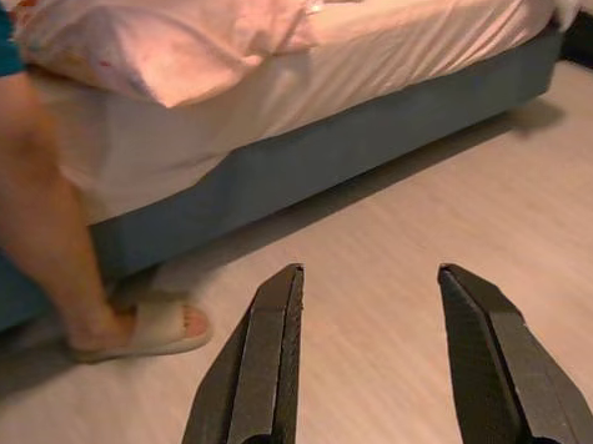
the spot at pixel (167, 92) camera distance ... 26 in
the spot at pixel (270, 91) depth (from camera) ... 35 in
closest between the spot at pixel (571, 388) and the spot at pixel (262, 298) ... the spot at pixel (571, 388)
